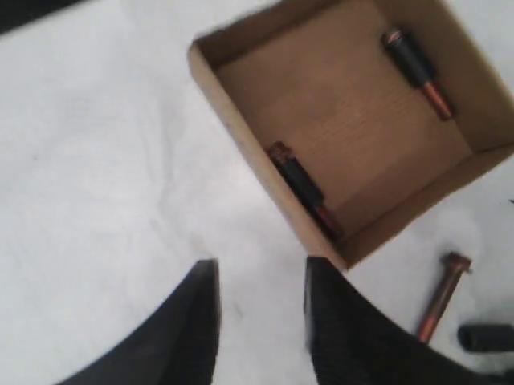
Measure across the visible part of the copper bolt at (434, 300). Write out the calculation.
Physical size ~ 6.1 cm
Edge pixels: (417, 332), (461, 256)
Size in the image = sqrt((461 - 417)**2 + (332 - 256)**2) = 88 px
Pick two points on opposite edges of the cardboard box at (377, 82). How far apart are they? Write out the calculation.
Physical size ~ 17.2 cm
Edge pixels: (252, 167), (460, 27)
Size in the image = sqrt((460 - 252)**2 + (167 - 27)**2) = 251 px
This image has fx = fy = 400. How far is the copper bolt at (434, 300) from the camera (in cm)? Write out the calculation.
Depth = focal length * physical size / size in the image = 400 * 6.1 / 88 = 27.7 cm
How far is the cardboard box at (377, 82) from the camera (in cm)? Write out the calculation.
Depth = focal length * physical size / size in the image = 400 * 17.2 / 251 = 27.4 cm
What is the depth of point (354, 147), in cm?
29.1
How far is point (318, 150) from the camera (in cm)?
28.6
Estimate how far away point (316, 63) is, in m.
0.30
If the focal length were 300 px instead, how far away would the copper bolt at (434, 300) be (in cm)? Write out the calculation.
Depth = focal length * physical size / size in the image = 300 * 6.1 / 88 = 20.8 cm
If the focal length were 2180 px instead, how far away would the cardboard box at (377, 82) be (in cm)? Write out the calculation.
Depth = focal length * physical size / size in the image = 2180 * 17.2 / 251 = 149.4 cm
